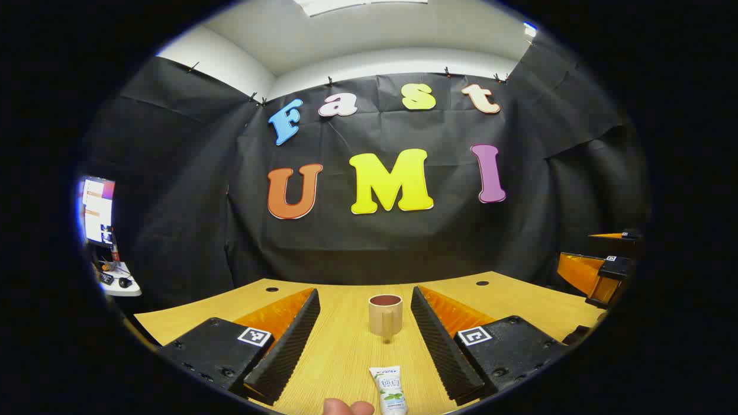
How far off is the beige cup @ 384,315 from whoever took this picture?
11.8 inches.
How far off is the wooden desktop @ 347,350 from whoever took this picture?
10.0 inches.
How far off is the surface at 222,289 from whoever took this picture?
24.0 inches.
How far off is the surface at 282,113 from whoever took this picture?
36.4 inches.
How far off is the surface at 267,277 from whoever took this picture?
28.3 inches.
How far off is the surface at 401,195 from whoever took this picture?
29.0 inches.
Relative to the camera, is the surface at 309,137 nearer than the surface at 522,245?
No.
